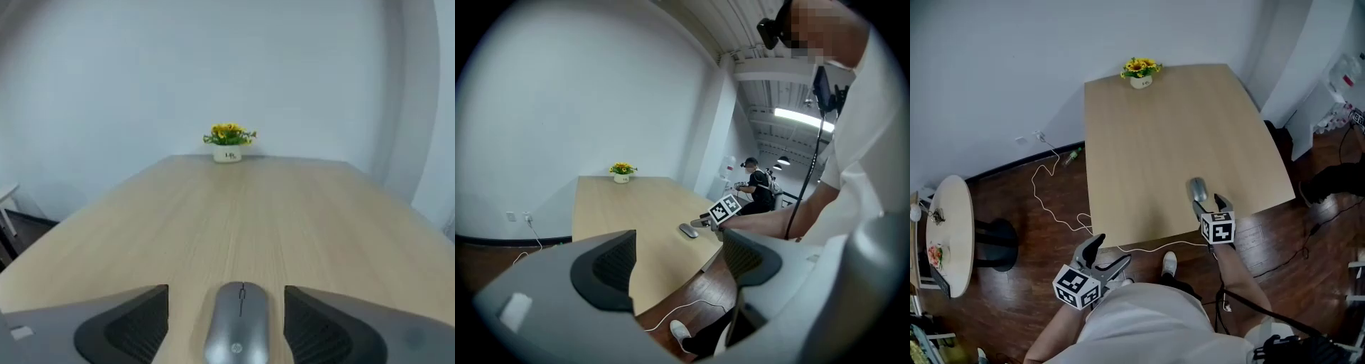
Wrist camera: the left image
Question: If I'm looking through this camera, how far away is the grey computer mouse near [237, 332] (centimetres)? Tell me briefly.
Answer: Close to 12.7cm.

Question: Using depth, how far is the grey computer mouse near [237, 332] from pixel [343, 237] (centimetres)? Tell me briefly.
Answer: ~26.4cm

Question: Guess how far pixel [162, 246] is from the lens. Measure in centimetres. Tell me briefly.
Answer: Depth: 27.3cm.

